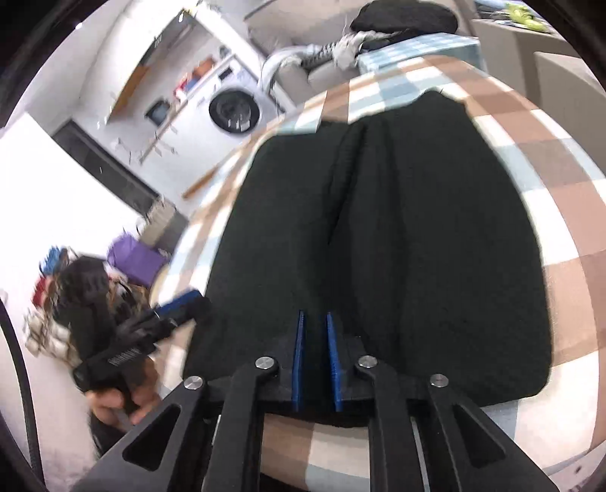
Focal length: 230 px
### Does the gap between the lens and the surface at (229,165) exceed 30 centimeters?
Yep

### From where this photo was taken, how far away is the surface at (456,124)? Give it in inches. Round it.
Around 7 inches.

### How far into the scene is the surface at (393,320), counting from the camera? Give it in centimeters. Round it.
That's 14 centimeters.

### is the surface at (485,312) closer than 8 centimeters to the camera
Nope

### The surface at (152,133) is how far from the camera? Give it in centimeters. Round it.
Depth: 230 centimeters.

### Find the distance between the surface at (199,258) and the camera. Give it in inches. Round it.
Close to 14 inches.

